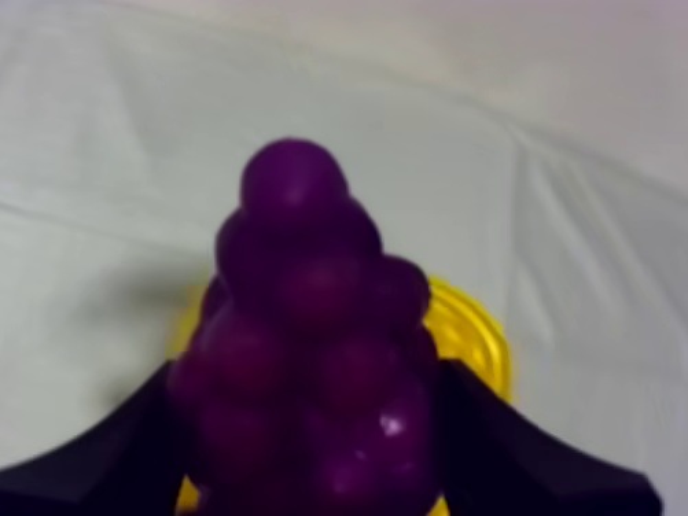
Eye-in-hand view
If I drew a straight line from the yellow basket near (471, 343) to the spot at (636, 430), how long would it be?
Answer: 24.1 centimetres
Given the spot at (339, 88) and the yellow basket near (471, 343), return the one closer to the camera.
Answer: the yellow basket near (471, 343)
How far does the spot at (194, 158) lie from the point of view of this shot?
Answer: 36.6 centimetres
